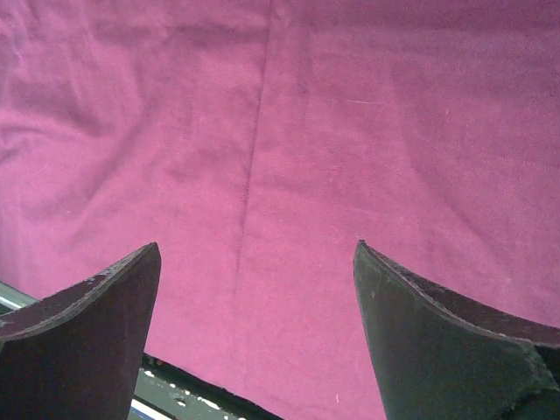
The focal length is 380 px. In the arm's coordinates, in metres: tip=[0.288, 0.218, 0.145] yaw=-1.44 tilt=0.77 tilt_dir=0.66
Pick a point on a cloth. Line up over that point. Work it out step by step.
Cloth: pixel (249, 131)
Going straight down, the gripper lands at: (339, 193)
Gap right in the picture ≈ -0.069 m
Gap up in the picture ≈ 0.041 m
Picture right, in the arm's axes = (cos(yaw), sin(yaw)) = (cos(-1.44), sin(-1.44)) = (0.130, -0.991)
Picture up, in the arm's axes = (-sin(yaw), cos(yaw)) = (0.991, 0.130)
Move = gap right × picture right + gap up × picture up = -0.069 × (0.130, -0.991) + 0.041 × (0.991, 0.130) = (0.032, 0.074) m
Target = tip + move = (0.288, 0.218) + (0.032, 0.074) = (0.320, 0.292) m
Length of the move = √(0.032² + 0.074²) = 0.081 m
Lined up to begin with (within 0.02 m)? 0.081 ≥ 0.02, so no
